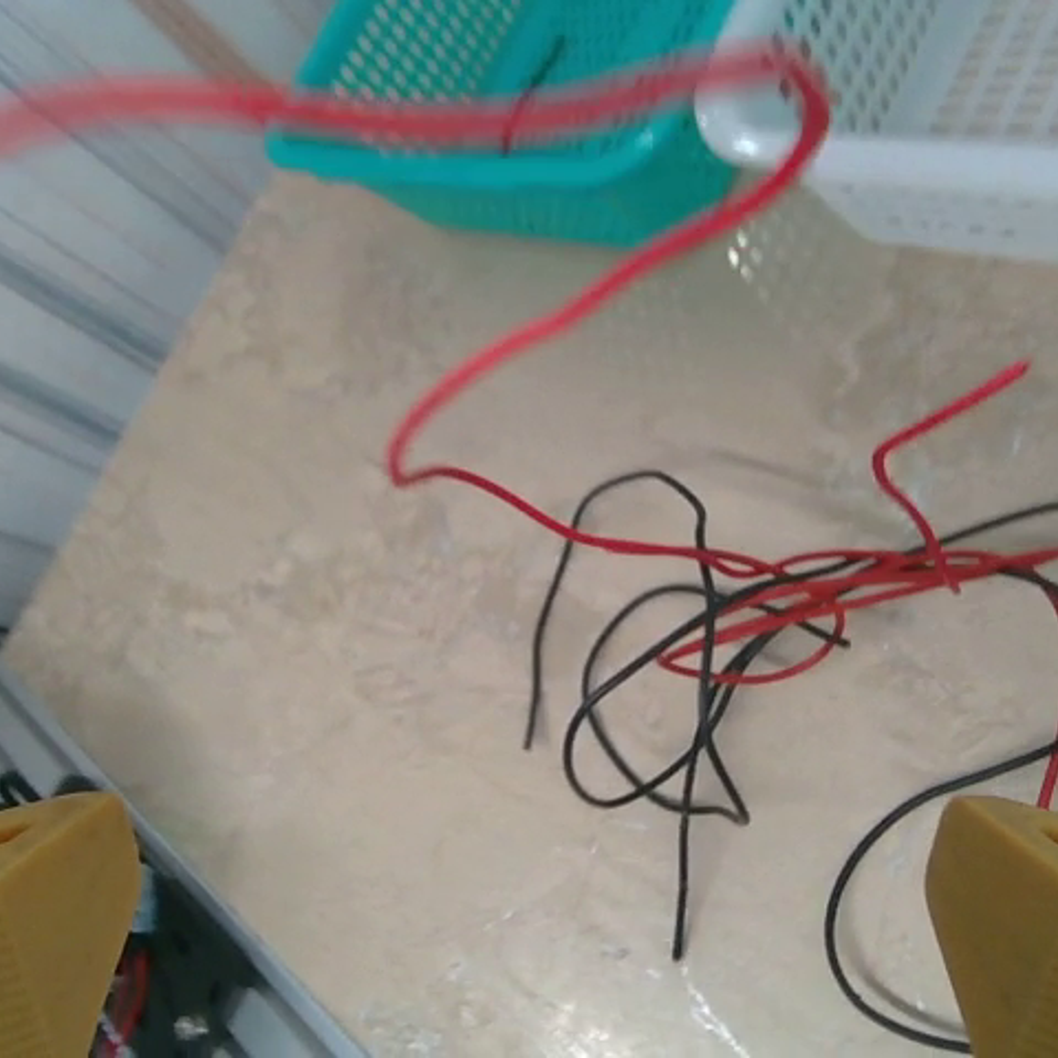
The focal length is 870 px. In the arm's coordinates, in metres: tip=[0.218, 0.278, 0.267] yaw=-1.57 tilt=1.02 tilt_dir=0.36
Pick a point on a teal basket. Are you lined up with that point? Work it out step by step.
Teal basket: pixel (620, 186)
Spot straight below the gripper: (905, 913)
Gap right in the picture ≈ -0.049 m
Gap up in the picture ≈ 0.272 m
Picture right, in the arm's axes = (cos(yaw), sin(yaw)) = (cos(-1.57), sin(-1.57)) = (0.001, -1.000)
Picture up, in the arm's axes = (-sin(yaw), cos(yaw)) = (1.000, 0.001)
Move = gap right * picture right + gap up * picture up = -0.049 * (0.001, -1.000) + 0.272 * (1.000, 0.001) = (0.272, 0.049) m
Goal = tip + move = (0.218, 0.278) + (0.272, 0.049) = (0.490, 0.327) m
Distance to move = sqrt(0.272^2 + 0.049^2) = 0.276 m
Lined up (within 0.02 m)? 0.276 >= 0.02, so no
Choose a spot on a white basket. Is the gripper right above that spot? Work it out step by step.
White basket: pixel (1001, 122)
Spot straight below the gripper: (905, 913)
Gap right in the picture ≈ 0.095 m
Gap up in the picture ≈ 0.303 m
Picture right, in the arm's axes = (cos(yaw), sin(yaw)) = (cos(-1.57), sin(-1.57)) = (0.001, -1.000)
Picture up, in the arm's axes = (-sin(yaw), cos(yaw)) = (1.000, 0.001)
Move = gap right * picture right + gap up * picture up = 0.095 * (0.001, -1.000) + 0.303 * (1.000, 0.001) = (0.303, -0.095) m
Goal = tip + move = (0.218, 0.278) + (0.303, -0.095) = (0.521, 0.183) m
Distance to move = sqrt(0.303^2 + (-0.095)^2) = 0.318 m
Lined up (within 0.02 m)? 0.318 >= 0.02, so no
